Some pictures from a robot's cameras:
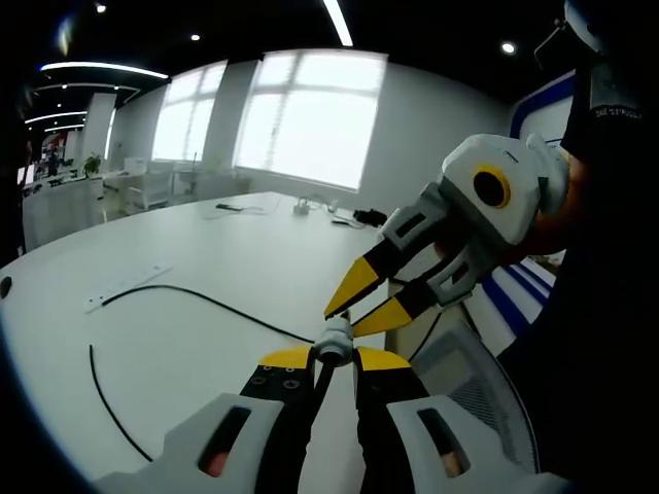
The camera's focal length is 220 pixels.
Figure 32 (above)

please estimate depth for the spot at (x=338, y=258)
0.84 m.

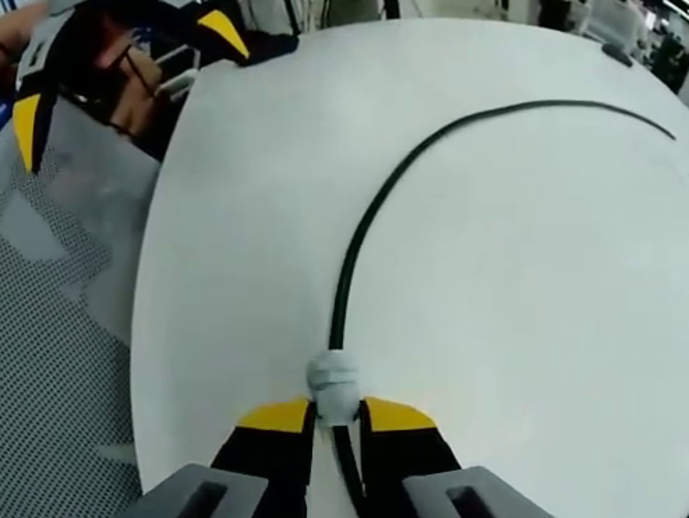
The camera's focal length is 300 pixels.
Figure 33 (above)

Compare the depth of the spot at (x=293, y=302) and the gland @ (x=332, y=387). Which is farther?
The spot at (x=293, y=302).

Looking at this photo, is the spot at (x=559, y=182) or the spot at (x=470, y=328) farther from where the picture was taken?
The spot at (x=559, y=182).

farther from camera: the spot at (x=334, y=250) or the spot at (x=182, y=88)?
The spot at (x=182, y=88).

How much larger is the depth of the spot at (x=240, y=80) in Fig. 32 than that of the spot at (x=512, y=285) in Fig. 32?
0.98 m.

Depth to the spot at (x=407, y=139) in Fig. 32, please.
2.05 m.

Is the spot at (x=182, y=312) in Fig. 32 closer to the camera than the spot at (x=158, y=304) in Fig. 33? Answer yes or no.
No.

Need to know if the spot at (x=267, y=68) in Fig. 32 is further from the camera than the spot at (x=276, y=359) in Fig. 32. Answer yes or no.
Yes.

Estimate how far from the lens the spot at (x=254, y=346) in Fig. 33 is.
0.14 m.

